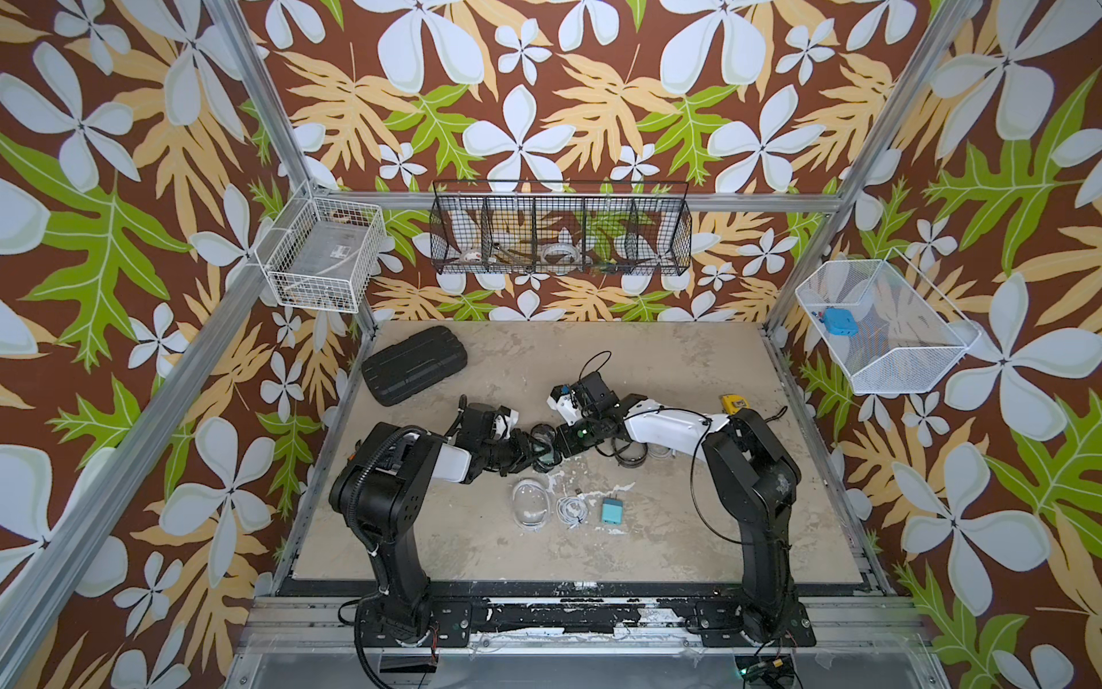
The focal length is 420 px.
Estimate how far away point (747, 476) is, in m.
0.528
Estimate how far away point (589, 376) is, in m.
0.794
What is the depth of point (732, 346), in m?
1.225
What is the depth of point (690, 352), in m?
1.177
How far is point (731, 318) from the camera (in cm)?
126.4
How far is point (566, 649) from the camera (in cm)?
74.2
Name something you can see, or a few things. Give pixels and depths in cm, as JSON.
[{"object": "black ribbed hard case", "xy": [436, 352], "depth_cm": 109.8}, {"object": "black wire basket", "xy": [538, 228], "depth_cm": 99.8}, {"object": "blue object in basket", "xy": [837, 321], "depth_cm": 87.2}, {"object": "teal charger plug", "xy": [612, 510], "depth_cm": 87.3}, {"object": "small white coiled cable", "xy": [573, 510], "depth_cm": 89.1}]
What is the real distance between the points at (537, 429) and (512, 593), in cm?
33.6
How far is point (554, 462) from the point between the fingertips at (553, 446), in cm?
3.4
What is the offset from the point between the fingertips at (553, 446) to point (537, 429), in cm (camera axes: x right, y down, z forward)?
-3.7, -3.9, 1.2
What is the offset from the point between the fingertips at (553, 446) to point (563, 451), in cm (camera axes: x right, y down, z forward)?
1.9, -0.9, -9.6
